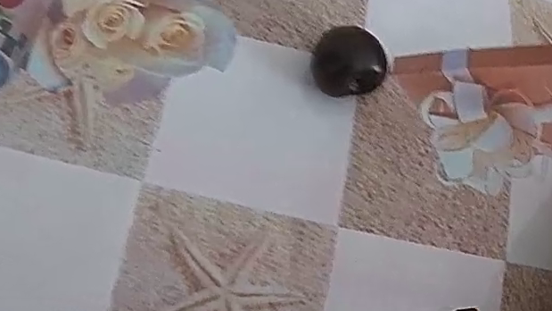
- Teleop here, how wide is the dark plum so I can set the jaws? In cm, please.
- Roughly 2.7 cm
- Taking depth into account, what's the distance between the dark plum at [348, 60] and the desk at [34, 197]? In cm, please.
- Roughly 11.4 cm
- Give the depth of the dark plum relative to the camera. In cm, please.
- Roughly 17.6 cm
